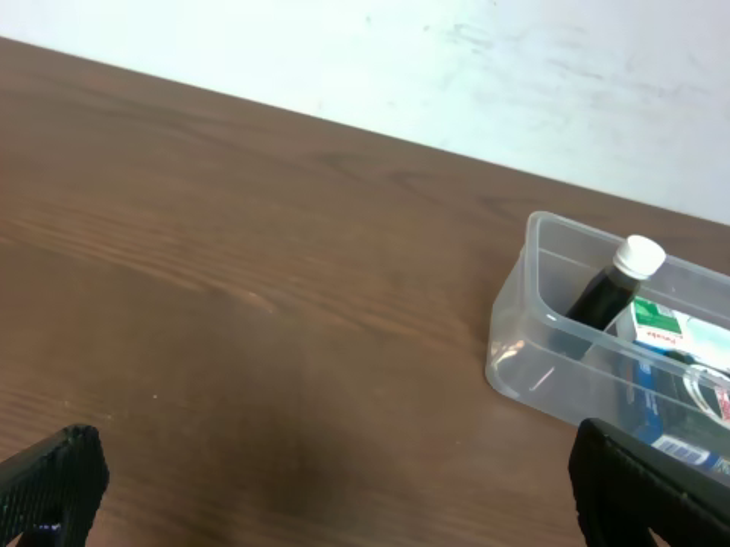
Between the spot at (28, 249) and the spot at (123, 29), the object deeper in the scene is the spot at (123, 29).
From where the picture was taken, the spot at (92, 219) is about 41.9 cm away.
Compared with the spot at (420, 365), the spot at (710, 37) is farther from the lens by 16.8 cm.
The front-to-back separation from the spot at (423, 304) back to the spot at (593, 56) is 13.9 cm.
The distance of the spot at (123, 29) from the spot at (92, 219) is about 32.7 cm.
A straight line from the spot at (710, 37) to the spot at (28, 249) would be 71.8 cm long.
